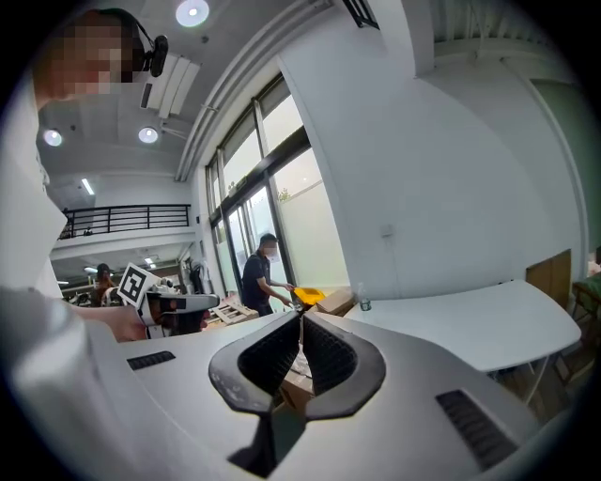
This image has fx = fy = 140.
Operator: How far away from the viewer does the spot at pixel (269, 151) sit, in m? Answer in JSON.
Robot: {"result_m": 1.921}
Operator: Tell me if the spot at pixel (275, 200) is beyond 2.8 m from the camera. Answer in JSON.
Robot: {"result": false}
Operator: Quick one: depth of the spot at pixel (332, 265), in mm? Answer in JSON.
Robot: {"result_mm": 1456}
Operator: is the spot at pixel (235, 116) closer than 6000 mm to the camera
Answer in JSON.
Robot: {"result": true}
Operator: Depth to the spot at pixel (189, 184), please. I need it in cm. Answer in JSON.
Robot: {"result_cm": 378.9}
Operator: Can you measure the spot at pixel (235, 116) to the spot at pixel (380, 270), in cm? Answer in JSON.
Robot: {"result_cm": 388.3}
